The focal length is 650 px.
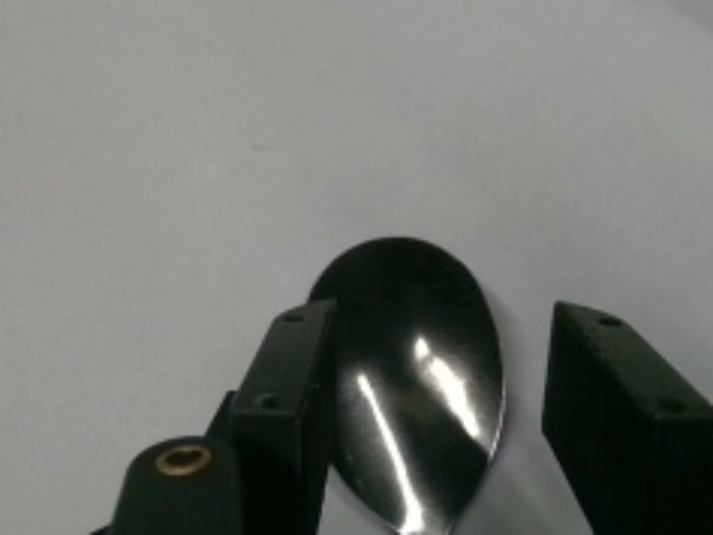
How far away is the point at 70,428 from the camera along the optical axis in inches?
5.05

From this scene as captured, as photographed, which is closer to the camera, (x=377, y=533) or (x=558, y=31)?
(x=377, y=533)

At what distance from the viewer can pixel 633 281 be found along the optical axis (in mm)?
126

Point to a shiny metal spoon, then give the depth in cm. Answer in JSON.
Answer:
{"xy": [419, 380], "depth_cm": 10.1}

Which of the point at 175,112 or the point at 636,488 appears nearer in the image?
the point at 636,488

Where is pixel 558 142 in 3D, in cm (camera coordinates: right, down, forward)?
(4.5, -2.7, 14.4)

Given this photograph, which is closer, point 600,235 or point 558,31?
point 600,235

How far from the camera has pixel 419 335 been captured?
10.4cm

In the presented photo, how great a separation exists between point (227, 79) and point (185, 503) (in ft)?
0.422

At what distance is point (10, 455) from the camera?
12.7 cm

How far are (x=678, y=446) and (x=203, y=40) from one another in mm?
155

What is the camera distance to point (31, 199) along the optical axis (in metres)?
0.158

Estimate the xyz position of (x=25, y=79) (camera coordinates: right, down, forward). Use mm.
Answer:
(-87, -50, 178)

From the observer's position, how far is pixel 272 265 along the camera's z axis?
0.458ft

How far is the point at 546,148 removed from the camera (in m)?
0.144

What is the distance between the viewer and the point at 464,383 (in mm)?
101

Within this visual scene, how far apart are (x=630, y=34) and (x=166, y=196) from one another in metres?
0.116

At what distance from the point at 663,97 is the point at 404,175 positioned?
6.1 centimetres
